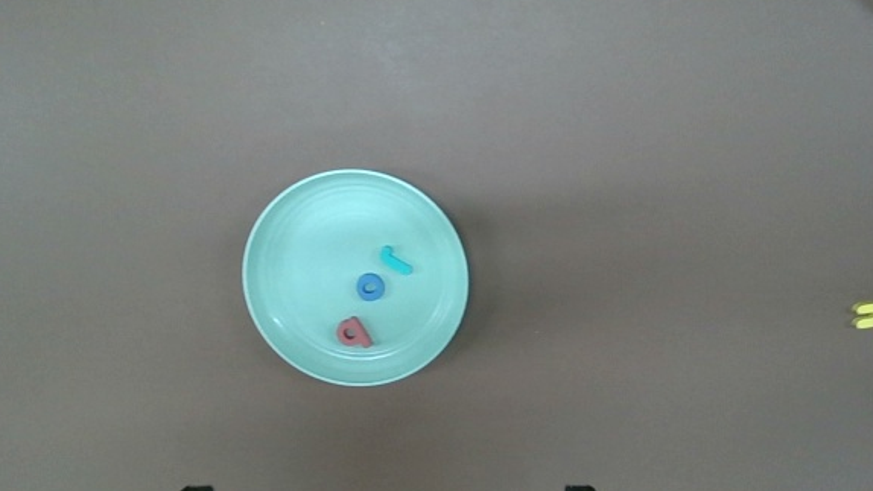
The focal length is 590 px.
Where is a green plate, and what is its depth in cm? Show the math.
Position in the image: (338, 227)
Opposite edges: (244, 278), (467, 278)
Apparent size = 467 − 244 = 223 px
Physical size ≈ 19.7 cm
Depth = focal length × physical size / apparent size = 590 × 19.7 / 223 = 52.1 cm
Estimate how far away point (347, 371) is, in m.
0.55
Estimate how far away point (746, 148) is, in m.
0.51
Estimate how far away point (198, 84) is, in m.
0.50
